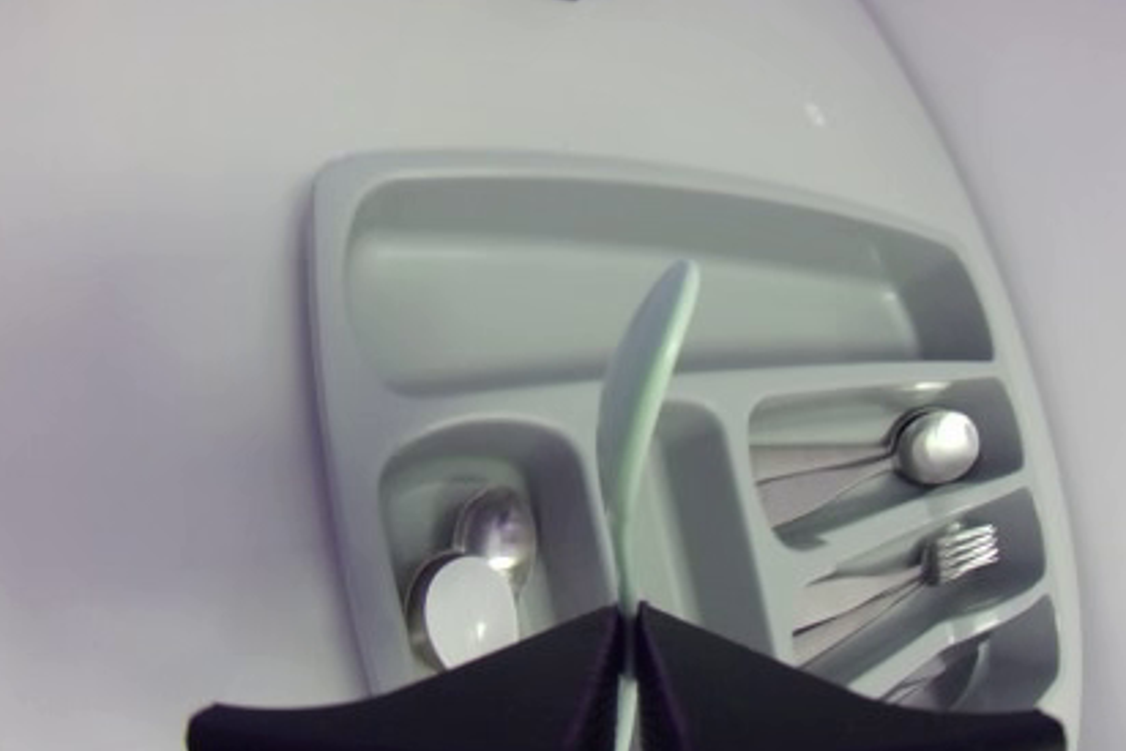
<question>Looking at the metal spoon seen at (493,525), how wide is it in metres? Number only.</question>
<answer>0.026</answer>
